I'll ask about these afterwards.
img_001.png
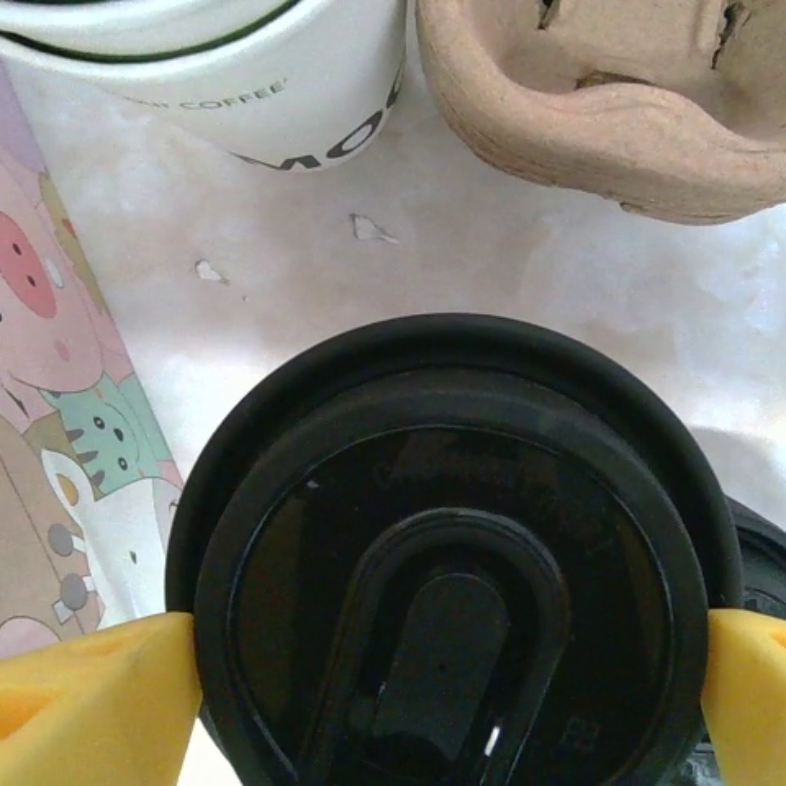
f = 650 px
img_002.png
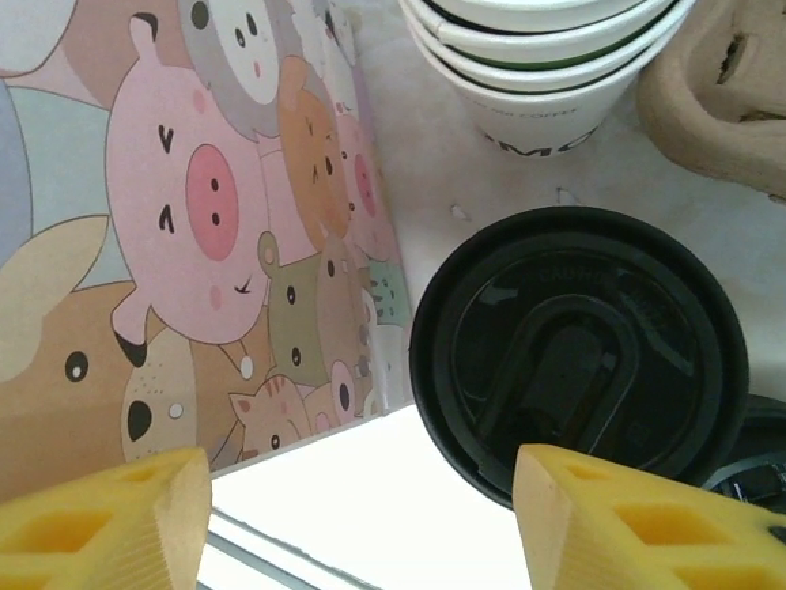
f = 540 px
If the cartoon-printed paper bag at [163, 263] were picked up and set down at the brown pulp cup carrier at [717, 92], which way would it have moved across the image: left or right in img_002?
Right

